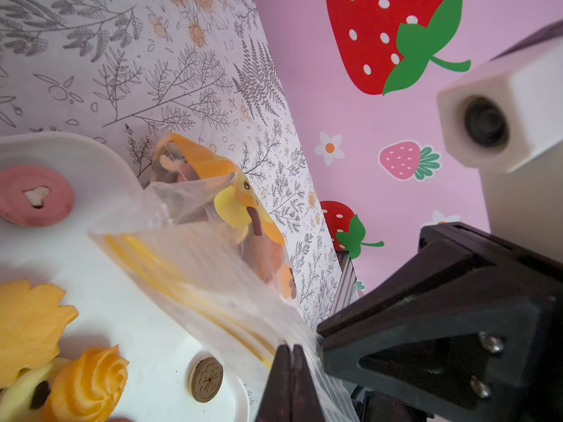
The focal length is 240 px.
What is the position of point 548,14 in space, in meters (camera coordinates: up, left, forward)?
(0.215, -0.313, 0.271)

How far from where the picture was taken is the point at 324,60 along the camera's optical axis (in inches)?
15.55

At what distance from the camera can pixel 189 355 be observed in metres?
0.189

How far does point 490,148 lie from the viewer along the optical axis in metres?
0.077

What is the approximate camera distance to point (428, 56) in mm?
334

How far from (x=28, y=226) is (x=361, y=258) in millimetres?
548

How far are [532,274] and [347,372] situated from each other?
77mm

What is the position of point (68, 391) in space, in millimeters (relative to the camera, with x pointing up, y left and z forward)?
(-82, 103, 116)

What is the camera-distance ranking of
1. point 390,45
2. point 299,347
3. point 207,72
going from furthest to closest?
1. point 390,45
2. point 207,72
3. point 299,347

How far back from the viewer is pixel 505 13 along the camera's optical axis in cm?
28.5

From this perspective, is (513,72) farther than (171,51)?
No

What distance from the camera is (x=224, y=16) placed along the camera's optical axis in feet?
0.924

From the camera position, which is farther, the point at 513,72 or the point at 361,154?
the point at 361,154

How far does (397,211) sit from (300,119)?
25.6cm

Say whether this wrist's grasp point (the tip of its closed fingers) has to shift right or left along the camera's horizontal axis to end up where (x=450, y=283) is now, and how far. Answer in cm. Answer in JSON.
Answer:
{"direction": "right", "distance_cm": 6.3}

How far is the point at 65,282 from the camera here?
0.443 ft

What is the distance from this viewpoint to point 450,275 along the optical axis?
102mm

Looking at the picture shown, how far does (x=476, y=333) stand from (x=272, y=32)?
0.468 metres

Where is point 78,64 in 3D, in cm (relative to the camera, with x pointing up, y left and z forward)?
(8.6, 12.7, 15.7)

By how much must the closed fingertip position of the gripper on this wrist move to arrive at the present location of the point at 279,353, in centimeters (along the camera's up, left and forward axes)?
(0.5, 0.5, -0.9)

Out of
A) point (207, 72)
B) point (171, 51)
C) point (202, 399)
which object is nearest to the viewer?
point (202, 399)

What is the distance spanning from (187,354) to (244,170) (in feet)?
0.577

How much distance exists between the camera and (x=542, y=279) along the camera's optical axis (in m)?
0.076

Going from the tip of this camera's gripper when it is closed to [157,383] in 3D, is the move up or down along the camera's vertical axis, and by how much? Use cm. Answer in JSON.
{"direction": "down", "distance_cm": 6.0}

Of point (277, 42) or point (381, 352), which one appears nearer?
point (381, 352)

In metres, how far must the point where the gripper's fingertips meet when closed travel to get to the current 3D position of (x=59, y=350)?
0.121

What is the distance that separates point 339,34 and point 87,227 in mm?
402
